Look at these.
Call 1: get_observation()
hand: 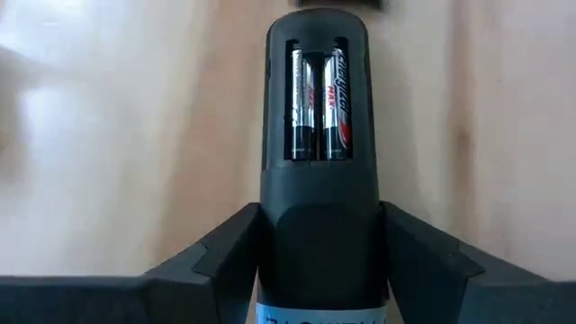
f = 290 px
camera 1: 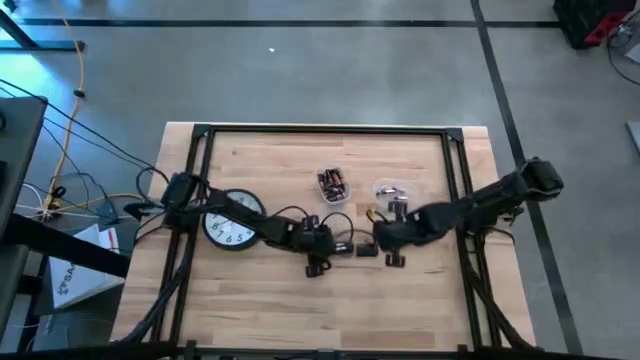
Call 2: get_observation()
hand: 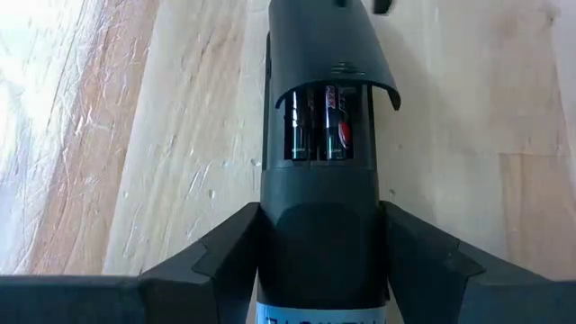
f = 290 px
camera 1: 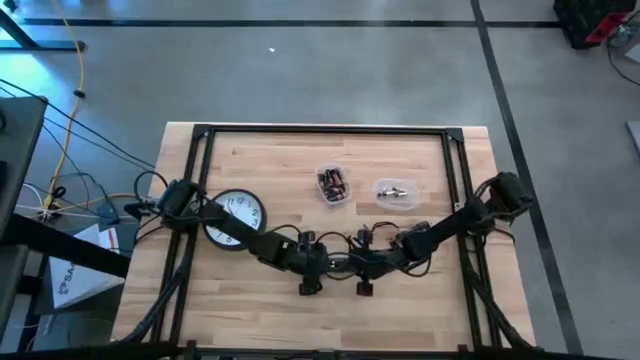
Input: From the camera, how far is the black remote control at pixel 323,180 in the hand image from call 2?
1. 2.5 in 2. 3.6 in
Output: 2. 3.6 in
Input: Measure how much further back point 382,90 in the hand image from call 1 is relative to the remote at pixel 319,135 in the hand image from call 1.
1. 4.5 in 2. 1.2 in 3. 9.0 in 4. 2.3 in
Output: 2. 1.2 in
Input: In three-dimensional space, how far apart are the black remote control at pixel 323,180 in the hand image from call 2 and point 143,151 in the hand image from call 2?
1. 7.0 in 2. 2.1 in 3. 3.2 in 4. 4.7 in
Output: 3. 3.2 in
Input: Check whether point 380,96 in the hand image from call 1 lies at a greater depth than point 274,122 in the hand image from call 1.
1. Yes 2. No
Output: 1. Yes
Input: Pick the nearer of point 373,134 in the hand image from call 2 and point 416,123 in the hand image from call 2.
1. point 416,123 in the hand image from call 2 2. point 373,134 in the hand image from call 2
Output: 2. point 373,134 in the hand image from call 2
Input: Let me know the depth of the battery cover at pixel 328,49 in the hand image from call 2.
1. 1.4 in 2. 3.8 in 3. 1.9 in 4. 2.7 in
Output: 2. 3.8 in
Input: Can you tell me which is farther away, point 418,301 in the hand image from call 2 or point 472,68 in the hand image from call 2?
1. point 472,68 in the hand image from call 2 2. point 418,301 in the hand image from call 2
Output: 1. point 472,68 in the hand image from call 2
